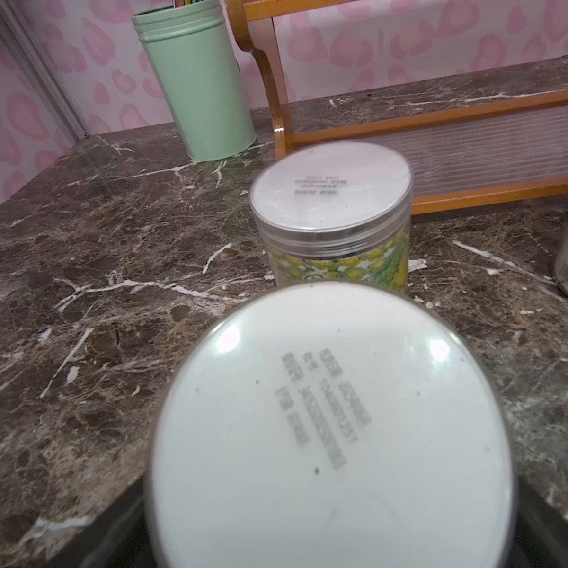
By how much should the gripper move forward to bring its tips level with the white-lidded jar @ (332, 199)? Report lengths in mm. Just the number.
86

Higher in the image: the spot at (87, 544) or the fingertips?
The fingertips

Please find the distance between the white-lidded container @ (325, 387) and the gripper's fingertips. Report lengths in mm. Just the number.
38

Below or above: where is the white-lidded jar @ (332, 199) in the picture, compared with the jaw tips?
Above

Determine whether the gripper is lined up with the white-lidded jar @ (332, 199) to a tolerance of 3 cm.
No

